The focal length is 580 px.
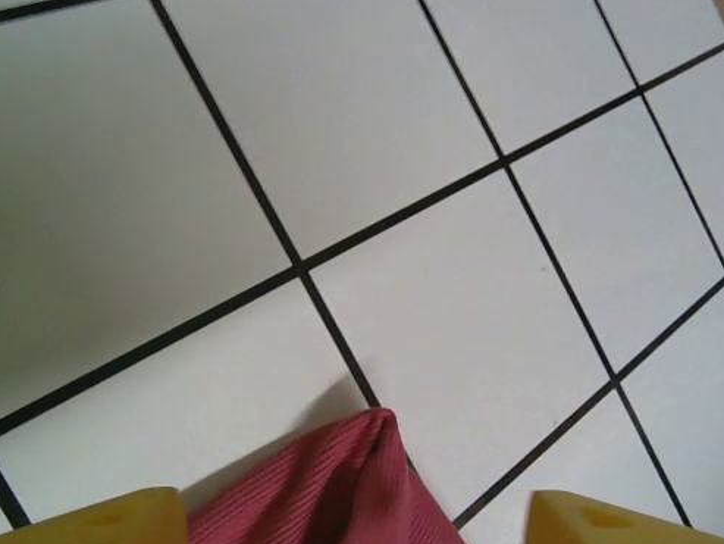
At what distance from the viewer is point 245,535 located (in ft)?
0.509

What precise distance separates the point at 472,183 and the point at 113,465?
157 millimetres

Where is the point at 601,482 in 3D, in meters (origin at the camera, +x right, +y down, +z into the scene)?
(0.093, 0.082, 0.223)

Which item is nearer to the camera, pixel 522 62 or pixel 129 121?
pixel 129 121

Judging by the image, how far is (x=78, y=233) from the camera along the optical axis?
15.7cm

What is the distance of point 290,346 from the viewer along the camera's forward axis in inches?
6.99

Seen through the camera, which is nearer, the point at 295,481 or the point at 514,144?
the point at 295,481

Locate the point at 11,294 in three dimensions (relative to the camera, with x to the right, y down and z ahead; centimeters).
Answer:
(-9.1, 0.6, 14.7)

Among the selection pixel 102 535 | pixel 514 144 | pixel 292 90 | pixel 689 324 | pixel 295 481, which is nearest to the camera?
pixel 102 535

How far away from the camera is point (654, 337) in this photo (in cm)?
25.3

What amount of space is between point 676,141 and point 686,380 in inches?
4.55

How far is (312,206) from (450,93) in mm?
78

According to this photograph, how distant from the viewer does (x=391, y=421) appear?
17.3 cm

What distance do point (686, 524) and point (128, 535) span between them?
248mm

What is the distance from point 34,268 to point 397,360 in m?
0.112

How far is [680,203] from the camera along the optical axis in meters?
0.281

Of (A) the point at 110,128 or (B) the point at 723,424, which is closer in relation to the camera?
(A) the point at 110,128

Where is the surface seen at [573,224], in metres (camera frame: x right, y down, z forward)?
(0.088, -0.020, 0.245)

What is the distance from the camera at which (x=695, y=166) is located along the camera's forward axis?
0.292 meters

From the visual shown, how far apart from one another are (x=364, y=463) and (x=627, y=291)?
14.8 centimetres

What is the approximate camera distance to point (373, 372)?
0.189 meters

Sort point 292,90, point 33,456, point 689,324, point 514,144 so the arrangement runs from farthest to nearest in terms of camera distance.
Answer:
point 689,324 > point 514,144 > point 292,90 > point 33,456

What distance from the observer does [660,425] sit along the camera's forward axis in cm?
24.4
